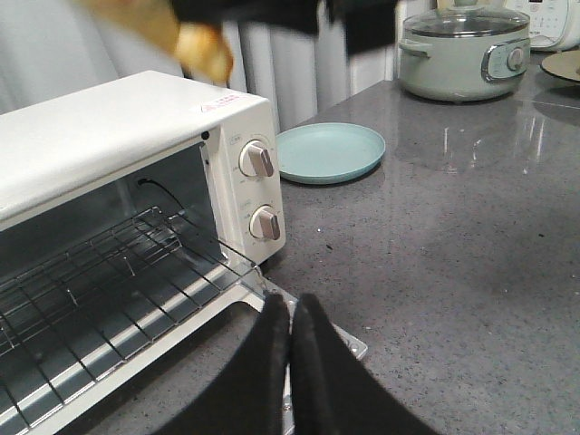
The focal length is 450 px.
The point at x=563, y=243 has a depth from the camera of 0.483 meters.
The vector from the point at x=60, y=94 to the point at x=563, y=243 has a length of 0.601 meters.
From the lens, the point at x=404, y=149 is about 0.707 meters away.
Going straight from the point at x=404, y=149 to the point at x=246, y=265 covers 0.368 meters.
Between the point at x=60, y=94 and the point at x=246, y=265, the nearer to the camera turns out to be the point at x=246, y=265.
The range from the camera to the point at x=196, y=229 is 0.483 meters.
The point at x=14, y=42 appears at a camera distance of 0.499 meters.
